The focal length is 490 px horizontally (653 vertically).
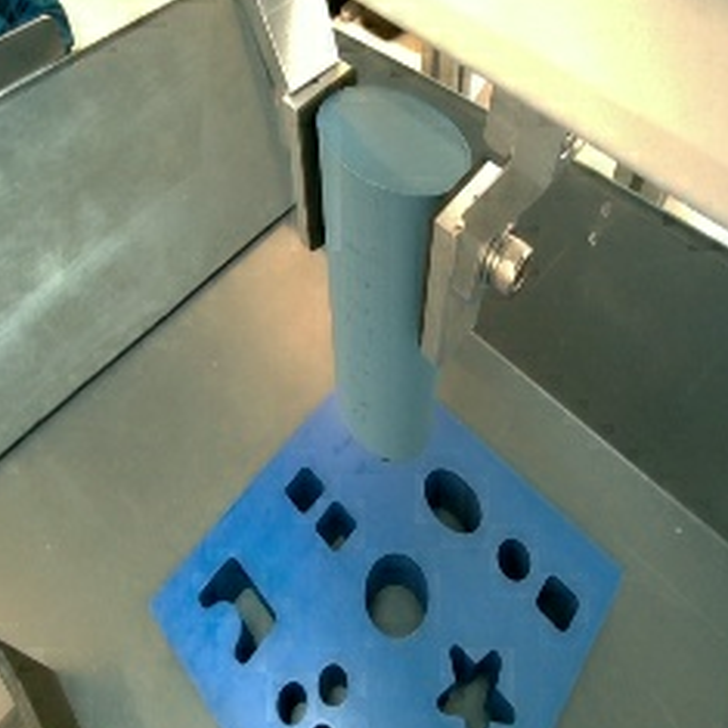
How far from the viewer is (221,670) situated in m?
0.299

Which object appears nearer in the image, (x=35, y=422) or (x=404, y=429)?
(x=404, y=429)

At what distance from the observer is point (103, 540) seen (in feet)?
1.286

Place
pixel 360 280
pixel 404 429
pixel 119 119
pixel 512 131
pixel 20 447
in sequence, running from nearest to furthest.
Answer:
pixel 512 131
pixel 360 280
pixel 404 429
pixel 20 447
pixel 119 119

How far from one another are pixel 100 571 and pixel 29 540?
0.233 ft

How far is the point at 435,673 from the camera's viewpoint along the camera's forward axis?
29.4 cm

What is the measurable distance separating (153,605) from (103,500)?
126mm

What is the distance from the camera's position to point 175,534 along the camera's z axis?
1.291 feet

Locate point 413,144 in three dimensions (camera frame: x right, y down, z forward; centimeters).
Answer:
(1.3, -4.2, 12.3)

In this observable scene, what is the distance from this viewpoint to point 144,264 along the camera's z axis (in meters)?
0.496

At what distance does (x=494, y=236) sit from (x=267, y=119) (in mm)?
517

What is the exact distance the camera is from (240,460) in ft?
1.391

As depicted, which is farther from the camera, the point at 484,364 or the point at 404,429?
the point at 484,364

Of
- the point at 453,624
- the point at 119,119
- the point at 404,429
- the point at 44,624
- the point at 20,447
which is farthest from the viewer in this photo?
the point at 119,119

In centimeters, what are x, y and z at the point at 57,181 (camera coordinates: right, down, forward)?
(-29.1, -13.0, 45.2)

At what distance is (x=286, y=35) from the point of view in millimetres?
123

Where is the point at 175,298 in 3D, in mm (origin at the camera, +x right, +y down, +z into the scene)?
(-201, -52, 510)

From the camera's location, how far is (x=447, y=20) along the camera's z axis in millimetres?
83

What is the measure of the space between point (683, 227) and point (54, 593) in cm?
49.5

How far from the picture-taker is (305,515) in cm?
34.6

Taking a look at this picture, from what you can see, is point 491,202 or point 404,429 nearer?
point 491,202

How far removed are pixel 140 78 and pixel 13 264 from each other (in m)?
0.186

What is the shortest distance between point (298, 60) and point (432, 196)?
4.6 cm
